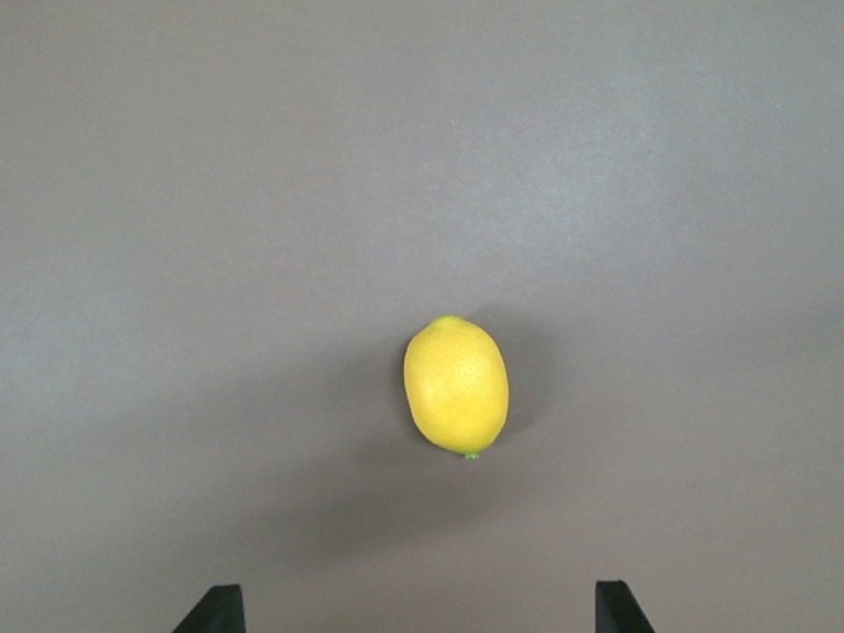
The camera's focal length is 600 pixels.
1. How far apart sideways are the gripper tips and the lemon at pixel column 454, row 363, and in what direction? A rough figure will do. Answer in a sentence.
The lateral offset of the lemon at pixel column 454, row 363 from the gripper fingertips is 9 millimetres right.
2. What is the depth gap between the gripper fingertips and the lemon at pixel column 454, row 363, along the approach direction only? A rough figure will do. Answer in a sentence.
Projected onto the approach axis, the distance from the fingertips to the lemon at pixel column 454, row 363 comes to 199 millimetres.
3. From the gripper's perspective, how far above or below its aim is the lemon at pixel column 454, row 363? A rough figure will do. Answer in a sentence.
The up/down offset of the lemon at pixel column 454, row 363 from the tool axis, in the end effector's frame, is 43 millimetres up.
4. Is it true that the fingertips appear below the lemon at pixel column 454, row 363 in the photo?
Yes.
